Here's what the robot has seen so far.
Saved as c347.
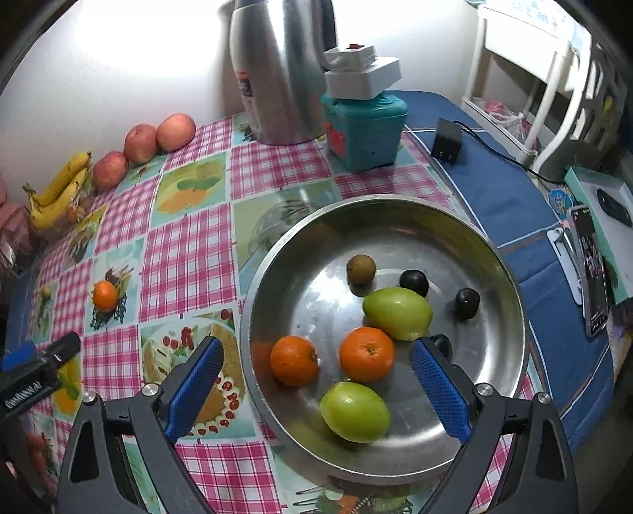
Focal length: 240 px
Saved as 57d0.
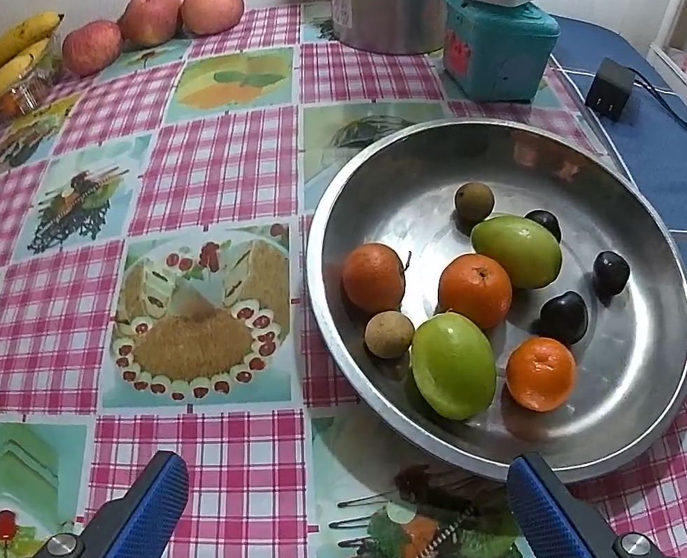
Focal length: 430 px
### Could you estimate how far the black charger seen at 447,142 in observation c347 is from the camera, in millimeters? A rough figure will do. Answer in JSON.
{"value_mm": 249}

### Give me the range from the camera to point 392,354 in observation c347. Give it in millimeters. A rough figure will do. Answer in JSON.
{"value_mm": 153}

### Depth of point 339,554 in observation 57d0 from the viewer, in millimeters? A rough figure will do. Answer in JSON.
{"value_mm": 160}

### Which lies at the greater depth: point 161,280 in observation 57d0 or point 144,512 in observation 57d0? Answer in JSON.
{"value": "point 161,280 in observation 57d0"}

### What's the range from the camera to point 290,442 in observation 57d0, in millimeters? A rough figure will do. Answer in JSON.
{"value_mm": 198}

